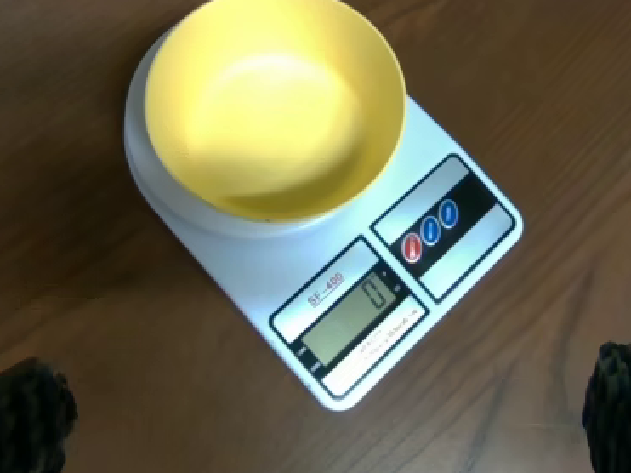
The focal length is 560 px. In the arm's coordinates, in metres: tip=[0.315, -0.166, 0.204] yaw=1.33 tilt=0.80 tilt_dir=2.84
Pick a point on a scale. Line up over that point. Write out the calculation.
Scale: pixel (436, 250)
Where the gripper would land: (299, 390)
Gap right in the picture ≈ 0.072 m
Gap up in the picture ≈ 0.072 m
Picture right, in the arm's axes = (cos(yaw), sin(yaw)) = (cos(1.33), sin(1.33)) = (0.238, 0.971)
Picture up, in the arm's axes = (-sin(yaw), cos(yaw)) = (-0.971, 0.238)
Move = gap right × picture right + gap up × picture up = 0.072 × (0.238, 0.971) + 0.072 × (-0.971, 0.238) = (-0.053, 0.087) m
New position = tip + move = (0.315, -0.166) + (-0.053, 0.087) = (0.262, -0.079) m
Distance to move = √((-0.053)² + 0.087²) = 0.102 m
Lined up already (within 0.02 m)? 0.102 ≥ 0.02, so no
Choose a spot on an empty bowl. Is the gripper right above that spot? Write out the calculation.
Empty bowl: pixel (276, 97)
Where the gripper would land: (299, 390)
Gap right in the picture ≈ -0.018 m
Gap up in the picture ≈ 0.148 m
Picture right, in the arm's axes = (cos(yaw), sin(yaw)) = (cos(1.33), sin(1.33)) = (0.238, 0.971)
Picture up, in the arm's axes = (-sin(yaw), cos(yaw)) = (-0.971, 0.238)
Move = gap right × picture right + gap up × picture up = -0.018 × (0.238, 0.971) + 0.148 × (-0.971, 0.238) = (-0.148, 0.018) m
New position = tip + move = (0.315, -0.166) + (-0.148, 0.018) = (0.167, -0.148) m
Distance to move = √((-0.148)² + 0.018²) = 0.149 m
Lined up (within 0.02 m)? 0.149 ≥ 0.02, so no
